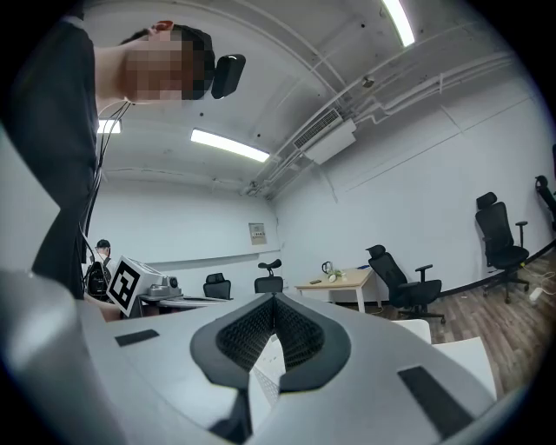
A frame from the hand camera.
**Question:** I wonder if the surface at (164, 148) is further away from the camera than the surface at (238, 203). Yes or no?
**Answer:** No

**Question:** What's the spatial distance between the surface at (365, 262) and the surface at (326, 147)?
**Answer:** 6.9ft

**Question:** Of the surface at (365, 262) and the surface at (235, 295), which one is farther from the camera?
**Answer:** The surface at (235, 295)

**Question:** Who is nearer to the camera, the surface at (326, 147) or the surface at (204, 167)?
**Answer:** The surface at (326, 147)

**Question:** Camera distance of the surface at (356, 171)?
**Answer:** 6.8ft

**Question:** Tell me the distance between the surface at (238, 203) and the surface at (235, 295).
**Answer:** 7.1ft

